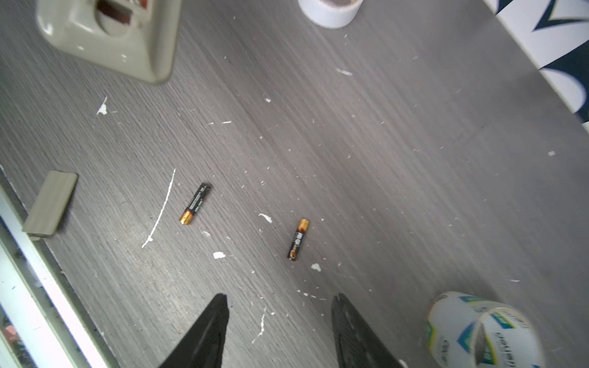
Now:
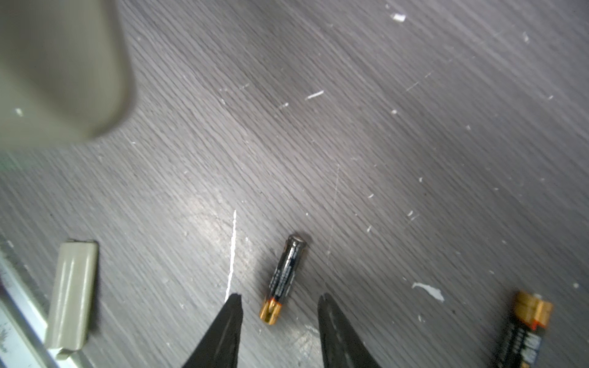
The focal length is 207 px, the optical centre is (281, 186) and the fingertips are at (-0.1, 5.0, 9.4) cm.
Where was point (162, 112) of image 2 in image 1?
[141, 111]
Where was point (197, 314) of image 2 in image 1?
[139, 222]
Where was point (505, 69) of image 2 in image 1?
[305, 130]
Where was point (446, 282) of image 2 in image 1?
[273, 214]
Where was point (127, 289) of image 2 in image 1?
[93, 205]
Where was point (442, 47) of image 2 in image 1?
[283, 116]
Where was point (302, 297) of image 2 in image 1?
[204, 217]
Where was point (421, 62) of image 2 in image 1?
[274, 120]
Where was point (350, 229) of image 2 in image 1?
[233, 185]
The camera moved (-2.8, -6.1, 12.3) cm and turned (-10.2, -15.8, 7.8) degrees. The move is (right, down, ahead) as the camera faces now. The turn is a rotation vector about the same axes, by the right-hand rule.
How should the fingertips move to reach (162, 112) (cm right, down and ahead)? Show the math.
In image 1: (141, 111)
Lens distortion: small, but non-square pixels can throw off triangulation
Depth ≈ 12.5 cm
Right of the camera ≈ -7.2 cm
Down from the camera ≈ -4.2 cm
Offset = (right, down, depth) − fingertips = (-7.2, -4.2, 12.5) − (-0.1, 5.0, 9.4) = (-7.1, -9.2, 3.1) cm
Would the fingertips close on that exact spot? no
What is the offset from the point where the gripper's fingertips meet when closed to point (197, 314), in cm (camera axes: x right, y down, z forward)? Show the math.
In image 1: (139, 222)
Lens distortion: small
With the camera's turn undone = (139, 222) rotated by (10.2, 15.8, -7.8) degrees = (216, 195)
Disparity in y = 195 − 314 = -119 px
Pixels from centre = 195 − 186 = 9 px
Depth = (focal length × move down − pixels from centre × move ahead) ÷ disparity = (207 × (-6.1) − 9 × 12.3) ÷ (-119) = (-1262.7 − 110.7) ÷ (-119) = -1373.4 ÷ (-119) = 11.5 cm
Right of the camera ≈ -4.6 cm
Down from the camera ≈ 6.7 cm
Offset = (right, down, depth) − fingertips = (-4.6, 6.7, 11.5) − (-0.1, 5.0, 9.4) = (-4.5, 1.7, 2.1) cm
Would the fingertips close on that exact spot? no
